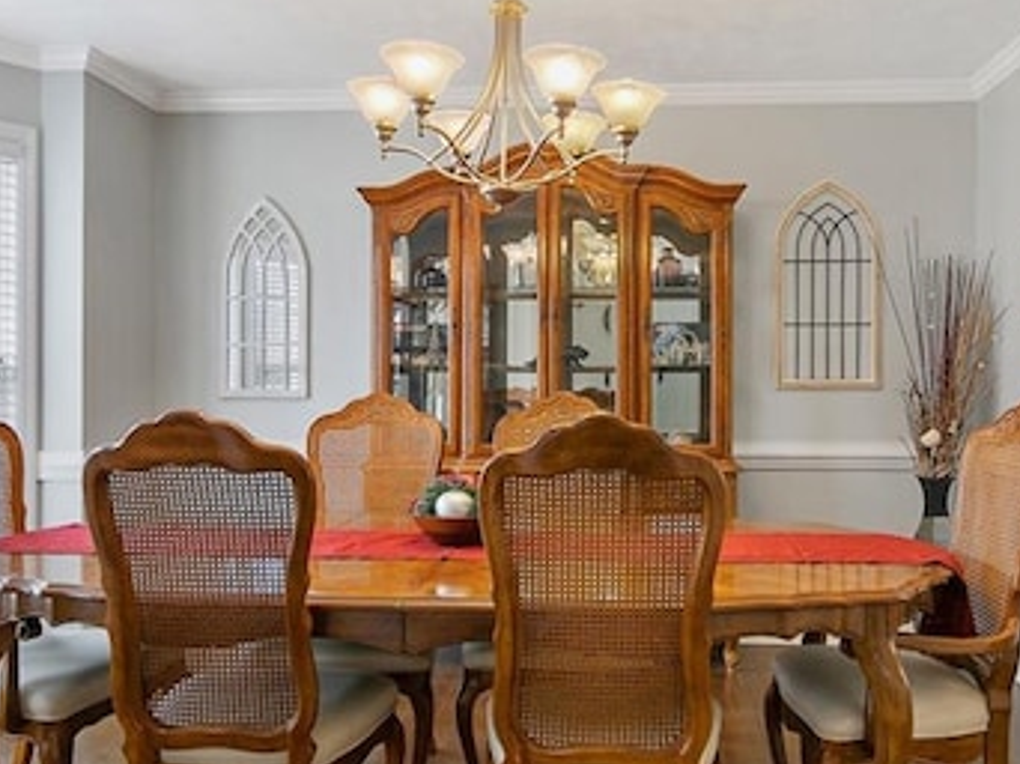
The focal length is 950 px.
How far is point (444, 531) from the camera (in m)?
2.364
